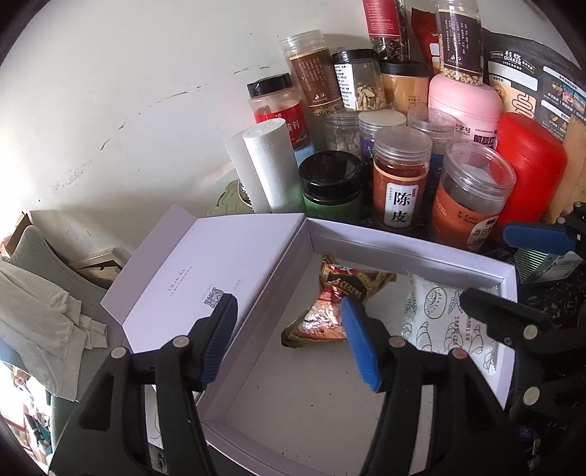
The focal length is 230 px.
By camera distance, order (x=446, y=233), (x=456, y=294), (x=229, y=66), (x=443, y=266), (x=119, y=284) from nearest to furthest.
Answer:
1. (x=456, y=294)
2. (x=443, y=266)
3. (x=446, y=233)
4. (x=229, y=66)
5. (x=119, y=284)

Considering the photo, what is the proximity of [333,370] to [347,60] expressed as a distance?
337mm

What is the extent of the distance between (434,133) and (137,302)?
0.45 m

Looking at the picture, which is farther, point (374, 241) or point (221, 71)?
point (221, 71)

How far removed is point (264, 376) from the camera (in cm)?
18.3

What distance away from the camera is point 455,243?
0.660 ft

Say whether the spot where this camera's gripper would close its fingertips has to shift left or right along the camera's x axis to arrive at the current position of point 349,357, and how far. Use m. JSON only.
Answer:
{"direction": "right", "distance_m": 0.055}

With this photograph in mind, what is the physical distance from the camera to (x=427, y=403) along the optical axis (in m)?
0.13

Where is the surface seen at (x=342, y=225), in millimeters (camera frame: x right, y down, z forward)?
(51, -11, 211)

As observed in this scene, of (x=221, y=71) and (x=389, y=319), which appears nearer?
(x=389, y=319)

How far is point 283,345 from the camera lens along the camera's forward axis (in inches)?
7.35

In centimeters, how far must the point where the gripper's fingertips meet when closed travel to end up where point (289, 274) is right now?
8.7

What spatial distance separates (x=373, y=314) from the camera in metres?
0.20

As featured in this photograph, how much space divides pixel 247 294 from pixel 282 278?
0.131 feet

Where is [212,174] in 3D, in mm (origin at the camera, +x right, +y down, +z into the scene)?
(-147, -118, 401)

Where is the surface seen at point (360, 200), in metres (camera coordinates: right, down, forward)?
(0.081, -0.041, 0.247)

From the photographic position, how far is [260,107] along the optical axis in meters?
0.26

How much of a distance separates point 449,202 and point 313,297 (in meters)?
0.17

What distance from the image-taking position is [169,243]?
33.8 centimetres

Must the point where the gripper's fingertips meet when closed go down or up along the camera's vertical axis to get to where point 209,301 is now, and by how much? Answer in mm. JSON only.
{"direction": "down", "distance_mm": 28}

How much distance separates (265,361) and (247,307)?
6.7cm

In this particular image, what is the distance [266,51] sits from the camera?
24.4 cm

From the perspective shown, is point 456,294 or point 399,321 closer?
point 456,294

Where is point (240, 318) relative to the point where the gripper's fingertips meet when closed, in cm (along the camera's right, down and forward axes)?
(-3.9, 3.1, 3.9)

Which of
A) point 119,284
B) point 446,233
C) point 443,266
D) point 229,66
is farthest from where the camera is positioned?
point 119,284

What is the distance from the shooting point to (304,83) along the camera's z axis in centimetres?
24.7

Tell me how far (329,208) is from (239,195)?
18.7 centimetres
